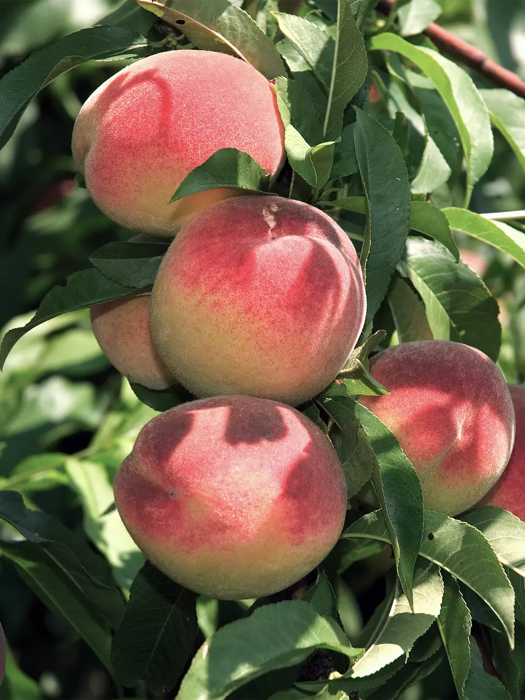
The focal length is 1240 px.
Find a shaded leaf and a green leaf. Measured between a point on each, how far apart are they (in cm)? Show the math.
Shaded leaf: at (455, 558), depth ≈ 41.2 cm
Green leaf: at (381, 204), depth ≈ 44.6 cm
Gap in the image plane ≈ 12.3 cm
Depth gap = 44.6 - 41.2 = 3.4 cm
Straight-line distance = √(gap in the image plane² + depth gap²) = √(12.3² + 3.4²) = 12.8 cm
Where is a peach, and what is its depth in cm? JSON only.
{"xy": [232, 495], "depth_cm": 37.6}
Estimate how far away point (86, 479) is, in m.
0.595
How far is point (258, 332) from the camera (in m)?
0.394
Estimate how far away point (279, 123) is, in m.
0.429
